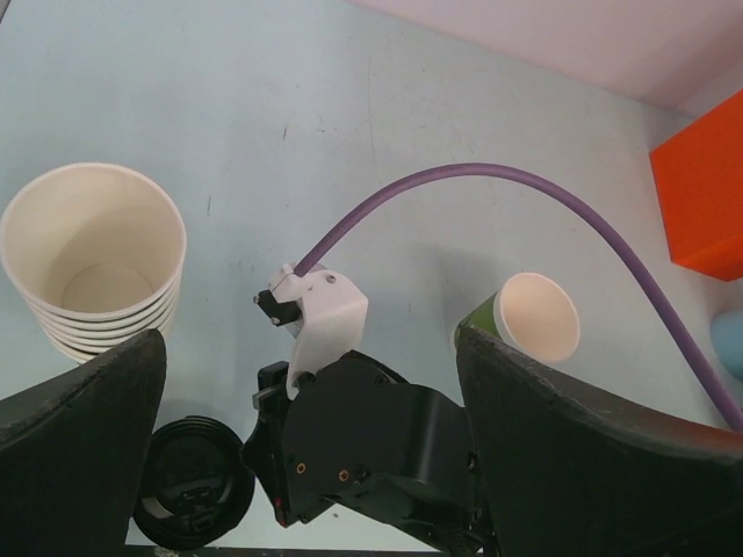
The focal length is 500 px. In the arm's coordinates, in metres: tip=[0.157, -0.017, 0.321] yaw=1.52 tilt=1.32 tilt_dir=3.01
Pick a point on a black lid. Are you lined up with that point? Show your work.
Black lid: at (199, 482)
Spot straight below the gripper: (205, 445)
Offset right in the picture ≈ -0.003 m
Offset up in the picture ≈ -0.028 m
Picture right, in the arm's axes = (cos(yaw), sin(yaw)) = (cos(1.52), sin(1.52)) = (0.051, 0.999)
Picture up, in the arm's axes = (-sin(yaw), cos(yaw)) = (-0.999, 0.051)
Move = offset right × picture right + offset up × picture up = -0.003 × (0.051, 0.999) + (-0.028) × (-0.999, 0.051) = (0.028, -0.004) m
New position = tip + move = (0.157, -0.017) + (0.028, -0.004) = (0.185, -0.021) m
Length of the move = √(0.028² + (-0.004)²) = 0.028 m
Lined up (within 0.02 m)? 0.028 ≥ 0.02, so no
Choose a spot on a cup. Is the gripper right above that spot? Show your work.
Cup: at (527, 313)
Spot straight below the gripper: (205, 445)
Offset right in the picture ≈ 0.311 m
Offset up in the picture ≈ 0.135 m
Picture right, in the arm's axes = (cos(yaw), sin(yaw)) = (cos(1.52), sin(1.52)) = (0.051, 0.999)
Picture up, in the arm's axes = (-sin(yaw), cos(yaw)) = (-0.999, 0.051)
Move = offset right × picture right + offset up × picture up = 0.311 × (0.051, 0.999) + 0.135 × (-0.999, 0.051) = (-0.119, 0.318) m
New position = tip + move = (0.157, -0.017) + (-0.119, 0.318) = (0.038, 0.301) m
Length of the move = √((-0.119)² + 0.318²) = 0.340 m
Lined up (within 0.02 m)? 0.340 ≥ 0.02, so no
